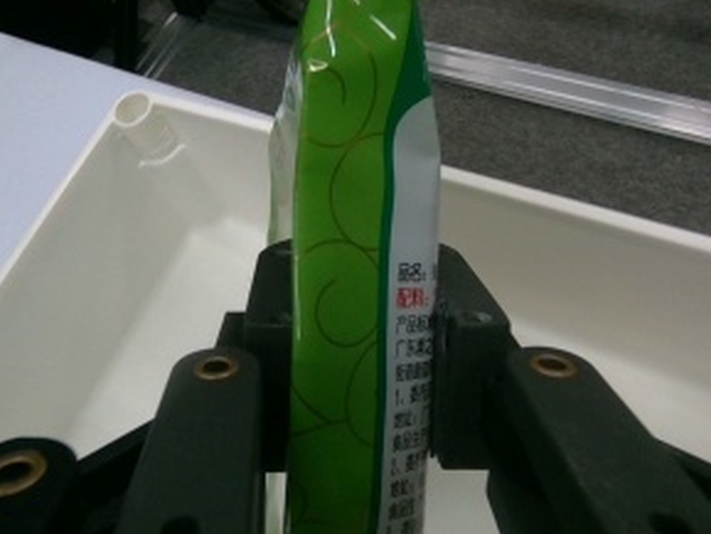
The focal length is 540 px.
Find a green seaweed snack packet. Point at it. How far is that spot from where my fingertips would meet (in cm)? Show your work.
Where the fingertips would meet: pixel (366, 299), depth ≈ 11.2 cm
Green seaweed snack packet: pixel (355, 151), depth ≈ 7.3 cm
Ahead = object depth - fingertip depth = 7.3 - 11.2 = -3.9 cm
Right of the fingertips ≈ -0.5 cm
Down from the fingertips ≈ -2.2 cm
Distance = √(ahead² + right² + down²) = √((-3.9)² + (-0.5)² + (-2.2)²) = 4.5 cm
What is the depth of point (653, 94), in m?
1.01
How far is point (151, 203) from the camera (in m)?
0.25
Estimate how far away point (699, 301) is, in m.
0.17
